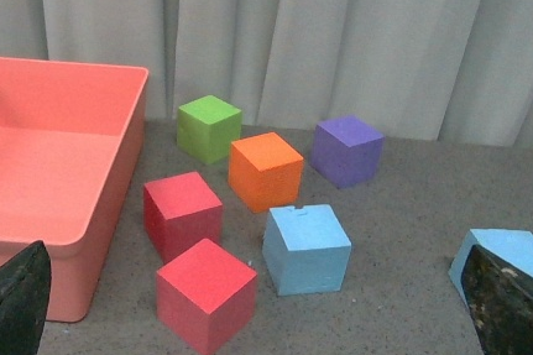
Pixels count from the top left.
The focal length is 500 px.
### Need to align with the block located at (205, 290): what's my horizontal and vertical correction?
11 mm to the left, then 207 mm down.

### Along the gripper's forward direction, how far do the fingertips have left to the block located at (205, 290)?
209 mm.

